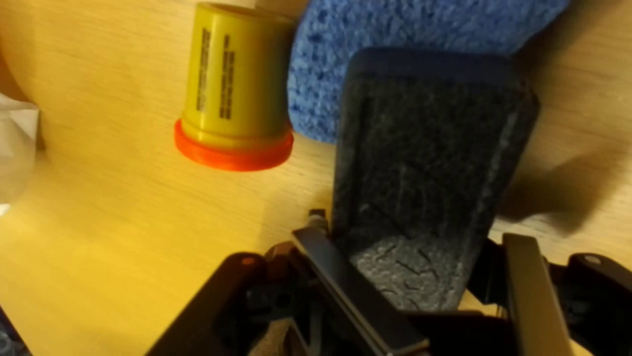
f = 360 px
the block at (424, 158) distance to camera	106 millimeters
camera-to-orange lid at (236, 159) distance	137 millimeters
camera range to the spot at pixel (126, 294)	392 millimeters
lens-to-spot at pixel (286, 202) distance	211 millimeters
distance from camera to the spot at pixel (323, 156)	182 millimeters
